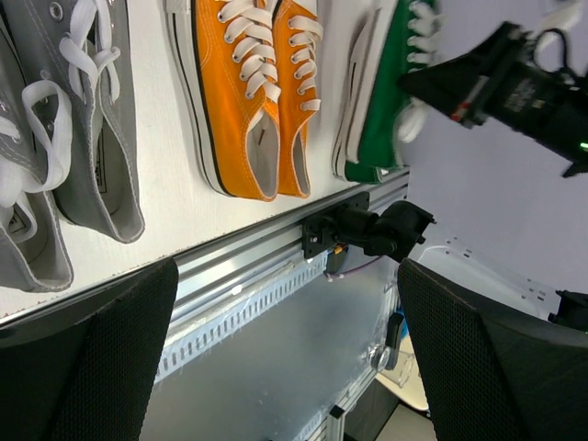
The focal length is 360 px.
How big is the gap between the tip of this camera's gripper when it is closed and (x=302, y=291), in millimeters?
455

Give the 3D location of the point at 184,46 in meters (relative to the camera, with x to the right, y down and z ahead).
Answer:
(-0.096, -0.153, 0.311)

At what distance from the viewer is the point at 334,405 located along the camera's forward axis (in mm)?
820

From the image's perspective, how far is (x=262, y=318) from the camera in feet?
1.717

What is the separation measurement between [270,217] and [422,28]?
290 millimetres

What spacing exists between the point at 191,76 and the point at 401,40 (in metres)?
0.235

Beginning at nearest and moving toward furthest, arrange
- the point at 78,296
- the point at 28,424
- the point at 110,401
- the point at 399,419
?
1. the point at 28,424
2. the point at 110,401
3. the point at 78,296
4. the point at 399,419

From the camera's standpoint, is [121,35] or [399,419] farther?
[399,419]

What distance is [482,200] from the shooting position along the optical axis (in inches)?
30.13

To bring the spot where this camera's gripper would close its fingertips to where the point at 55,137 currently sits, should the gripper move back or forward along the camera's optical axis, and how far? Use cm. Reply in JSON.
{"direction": "forward", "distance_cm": 5.2}

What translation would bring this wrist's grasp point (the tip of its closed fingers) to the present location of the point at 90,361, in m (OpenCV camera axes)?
(-0.045, 0.014, -0.066)

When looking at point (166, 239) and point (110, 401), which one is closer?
point (110, 401)

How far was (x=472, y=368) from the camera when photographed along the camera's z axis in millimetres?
90

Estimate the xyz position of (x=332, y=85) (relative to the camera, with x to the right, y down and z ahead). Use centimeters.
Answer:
(5.4, -20.0, 52.7)

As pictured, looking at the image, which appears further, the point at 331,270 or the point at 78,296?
the point at 331,270

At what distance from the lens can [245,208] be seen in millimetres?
444

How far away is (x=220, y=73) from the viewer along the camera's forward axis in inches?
12.57

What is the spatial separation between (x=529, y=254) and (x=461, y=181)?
8.01 inches

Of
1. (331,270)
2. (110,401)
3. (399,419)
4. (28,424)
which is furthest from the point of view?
(399,419)

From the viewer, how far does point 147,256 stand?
35.1cm

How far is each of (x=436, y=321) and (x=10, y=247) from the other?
9.32 inches

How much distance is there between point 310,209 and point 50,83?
0.395 metres

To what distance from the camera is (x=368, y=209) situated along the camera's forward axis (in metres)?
0.724

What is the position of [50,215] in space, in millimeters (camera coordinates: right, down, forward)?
(-151, -4, 220)

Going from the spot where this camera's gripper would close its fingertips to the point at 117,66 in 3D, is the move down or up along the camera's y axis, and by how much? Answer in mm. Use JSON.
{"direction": "up", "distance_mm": 120}

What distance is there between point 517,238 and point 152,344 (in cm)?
80.7

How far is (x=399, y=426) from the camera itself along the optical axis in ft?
12.731
